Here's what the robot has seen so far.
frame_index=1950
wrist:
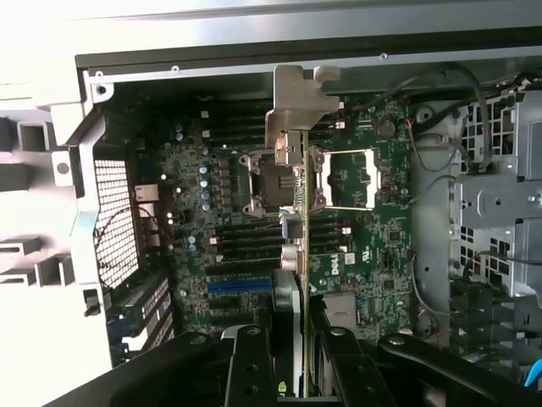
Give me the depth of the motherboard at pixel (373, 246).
Approximately 15.4 inches
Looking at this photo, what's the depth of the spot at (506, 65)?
Approximately 11.4 inches
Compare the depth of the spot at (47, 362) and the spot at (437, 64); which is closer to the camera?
The spot at (437, 64)
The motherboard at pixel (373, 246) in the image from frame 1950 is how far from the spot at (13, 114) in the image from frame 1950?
Approximately 17.3 inches
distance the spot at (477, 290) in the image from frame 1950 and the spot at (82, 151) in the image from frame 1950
Approximately 14.6 inches
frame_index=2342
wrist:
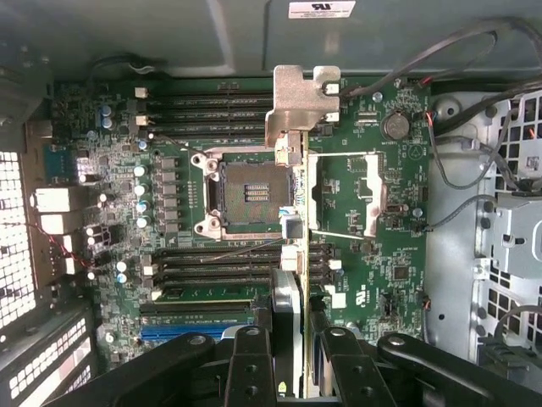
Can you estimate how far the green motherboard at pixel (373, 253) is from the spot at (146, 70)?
Approximately 9.1 inches
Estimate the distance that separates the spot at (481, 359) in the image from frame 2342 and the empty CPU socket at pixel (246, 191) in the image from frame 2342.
Approximately 8.7 inches
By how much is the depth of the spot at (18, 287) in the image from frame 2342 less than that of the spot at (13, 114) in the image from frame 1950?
5.8 inches
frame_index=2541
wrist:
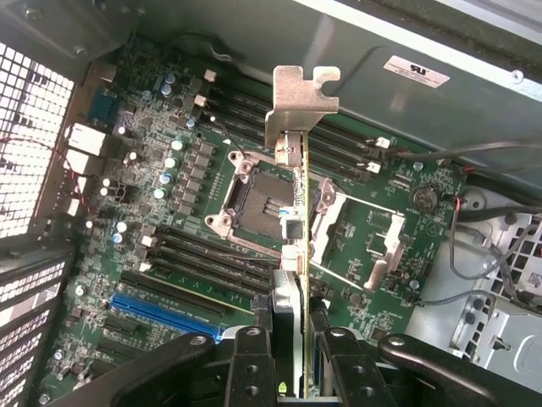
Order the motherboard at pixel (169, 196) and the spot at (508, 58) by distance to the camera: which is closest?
The spot at (508, 58)
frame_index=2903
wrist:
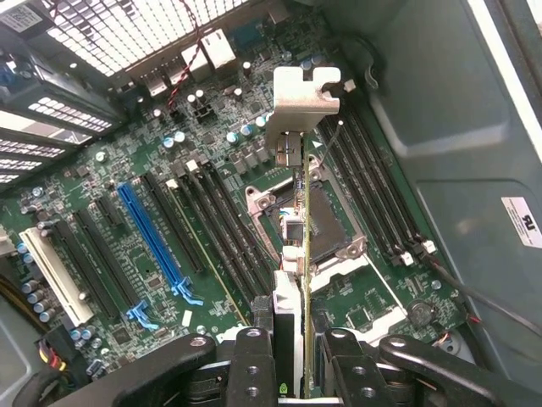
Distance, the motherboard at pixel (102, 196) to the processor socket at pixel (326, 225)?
Approximately 7.3 inches
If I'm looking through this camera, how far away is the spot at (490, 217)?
Approximately 7.9 inches
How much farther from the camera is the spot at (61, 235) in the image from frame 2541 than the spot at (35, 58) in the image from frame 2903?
4.0 inches
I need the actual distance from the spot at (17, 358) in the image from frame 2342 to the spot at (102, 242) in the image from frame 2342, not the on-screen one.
Approximately 3.8 inches
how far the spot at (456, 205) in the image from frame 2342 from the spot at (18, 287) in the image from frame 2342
Approximately 13.7 inches
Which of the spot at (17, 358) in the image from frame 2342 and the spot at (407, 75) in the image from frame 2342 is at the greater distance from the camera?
The spot at (407, 75) in the image from frame 2342
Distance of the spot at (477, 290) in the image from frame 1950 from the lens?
Approximately 12.8 inches
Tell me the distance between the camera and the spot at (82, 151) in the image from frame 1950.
Approximately 9.3 inches
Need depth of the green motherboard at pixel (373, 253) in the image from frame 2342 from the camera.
Approximately 11.2 inches
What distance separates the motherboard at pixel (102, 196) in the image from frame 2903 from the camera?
Approximately 10.6 inches
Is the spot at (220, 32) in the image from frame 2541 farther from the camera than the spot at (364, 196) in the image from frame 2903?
No
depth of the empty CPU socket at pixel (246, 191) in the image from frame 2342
Approximately 10.7 inches
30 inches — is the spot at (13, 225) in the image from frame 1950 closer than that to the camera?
Yes
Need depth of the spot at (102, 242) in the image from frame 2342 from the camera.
Approximately 10.6 inches
